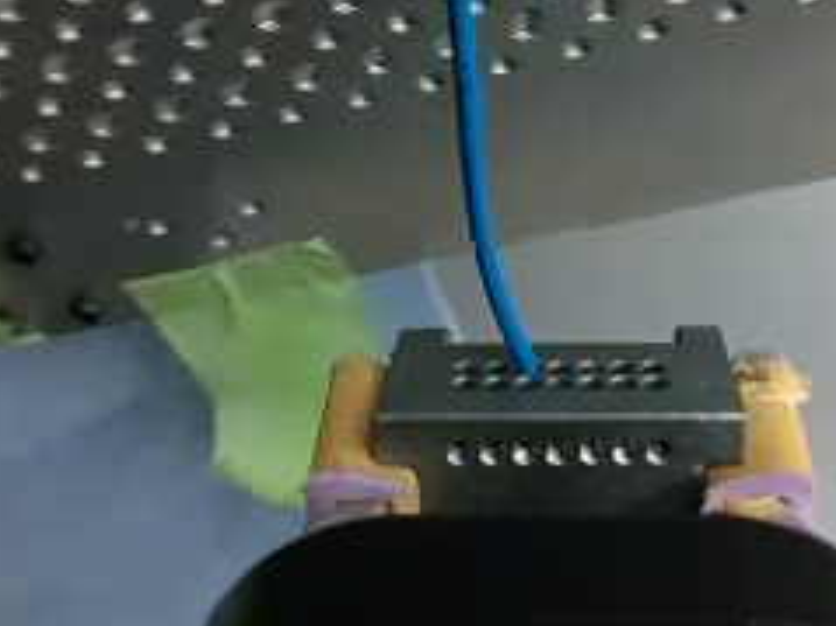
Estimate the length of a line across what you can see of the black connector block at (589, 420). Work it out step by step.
Real size: about 4.1 cm
Endpoints: (372, 423), (746, 418)
Size in the image = sqrt((746 - 372)^2 + (423 - 418)^2) = 374 px
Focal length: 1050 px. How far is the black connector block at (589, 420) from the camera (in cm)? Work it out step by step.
Distance = focal length * real size / size in the image = 1050 * 4.1 / 374 = 11.5 cm
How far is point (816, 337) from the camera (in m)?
0.382
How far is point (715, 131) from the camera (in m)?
0.294
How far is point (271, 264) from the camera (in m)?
0.330
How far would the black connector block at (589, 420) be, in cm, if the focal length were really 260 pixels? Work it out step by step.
Distance = focal length * real size / size in the image = 260 * 4.1 / 374 = 2.9 cm
